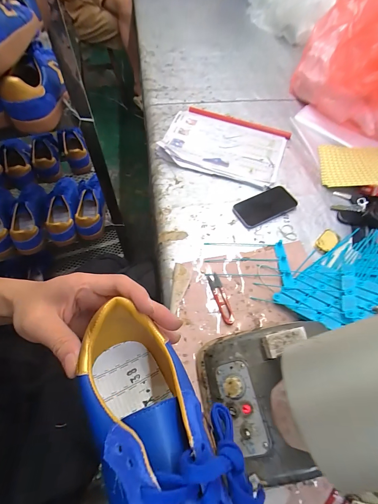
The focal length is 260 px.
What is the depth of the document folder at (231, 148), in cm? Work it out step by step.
Edge pixels: (166, 131), (281, 162)
Real size across the line of sight ≈ 32.2 cm
Apparent size = sqrt((281 - 166)^2 + (162 - 131)^2) = 119 px
Depth = focal length * real size / apparent size = 260 * 32.2 / 119 = 70.4 cm
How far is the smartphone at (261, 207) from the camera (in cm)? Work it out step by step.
Edge pixels: (238, 219), (291, 195)
Real size across the line of sight ≈ 13.5 cm
Apparent size = sqrt((291 - 238)^2 + (219 - 195)^2) = 58 px
Depth = focal length * real size / apparent size = 260 * 13.5 / 58 = 60.5 cm
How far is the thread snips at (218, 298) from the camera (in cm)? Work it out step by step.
Edge pixels: (211, 273), (230, 325)
Real size across the line of sight ≈ 10.3 cm
Apparent size = sqrt((230 - 211)^2 + (325 - 273)^2) = 55 px
Depth = focal length * real size / apparent size = 260 * 10.3 / 55 = 48.7 cm
